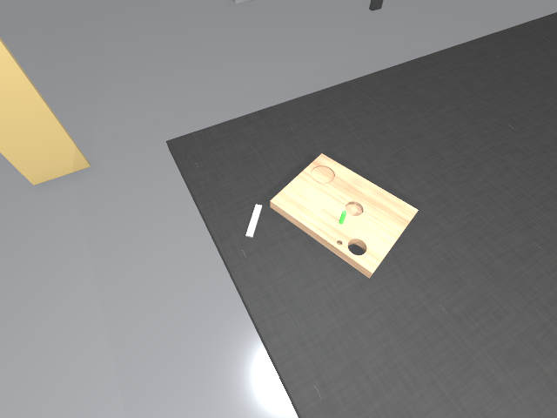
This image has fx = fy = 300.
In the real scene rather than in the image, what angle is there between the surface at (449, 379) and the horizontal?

0 degrees

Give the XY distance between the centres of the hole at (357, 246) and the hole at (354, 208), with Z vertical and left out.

0.078 metres

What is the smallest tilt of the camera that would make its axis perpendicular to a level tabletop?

35 degrees

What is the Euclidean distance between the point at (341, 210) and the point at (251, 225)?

0.165 metres

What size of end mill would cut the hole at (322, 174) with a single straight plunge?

0.048 metres

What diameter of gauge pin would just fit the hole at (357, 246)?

0.032 metres

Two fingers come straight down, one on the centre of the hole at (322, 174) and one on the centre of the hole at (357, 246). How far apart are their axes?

0.166 metres

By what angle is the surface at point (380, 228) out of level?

0 degrees

